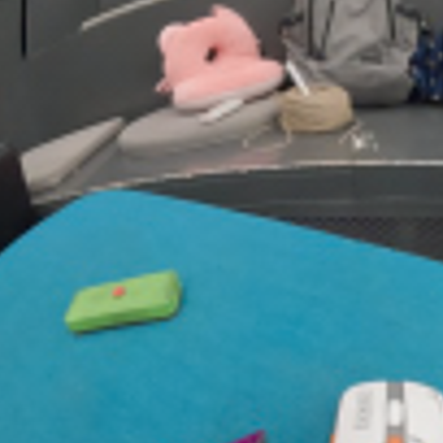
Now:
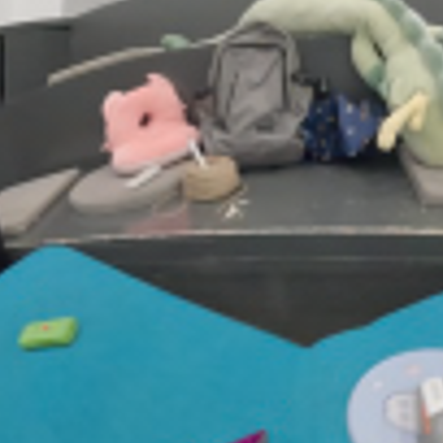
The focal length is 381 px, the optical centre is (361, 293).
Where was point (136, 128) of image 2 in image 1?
[202, 62]
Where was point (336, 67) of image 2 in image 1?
[436, 6]
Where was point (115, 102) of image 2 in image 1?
[174, 33]
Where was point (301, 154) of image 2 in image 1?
[408, 92]
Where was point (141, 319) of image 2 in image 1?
[305, 266]
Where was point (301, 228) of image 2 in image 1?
out of view
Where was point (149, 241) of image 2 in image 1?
[256, 175]
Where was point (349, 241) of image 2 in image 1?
out of view
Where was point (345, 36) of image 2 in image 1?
out of view
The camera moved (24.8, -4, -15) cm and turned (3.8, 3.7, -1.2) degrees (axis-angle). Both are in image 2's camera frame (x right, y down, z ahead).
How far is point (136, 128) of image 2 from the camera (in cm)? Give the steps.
In image 1: (202, 62)
Lens distortion: too large to triangulate
Depth ≈ 94.5 cm
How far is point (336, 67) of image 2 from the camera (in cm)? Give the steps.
In image 1: (436, 6)
Lens distortion: too large to triangulate
Depth ≈ 102.7 cm
